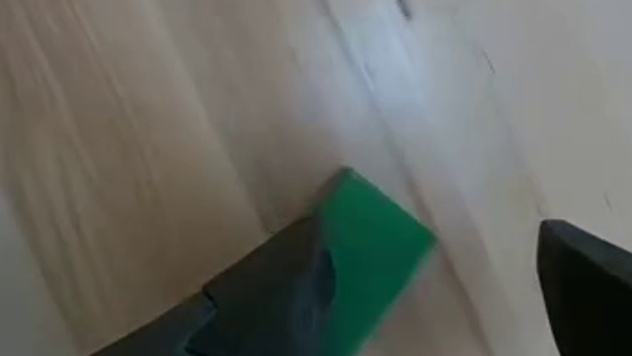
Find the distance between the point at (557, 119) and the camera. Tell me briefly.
Roughly 5.3 inches.

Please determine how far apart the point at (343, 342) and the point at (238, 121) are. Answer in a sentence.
I get 2.0 inches.

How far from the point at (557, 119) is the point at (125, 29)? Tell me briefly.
3.9 inches or so.

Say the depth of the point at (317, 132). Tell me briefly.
Depth: 5.2 inches.

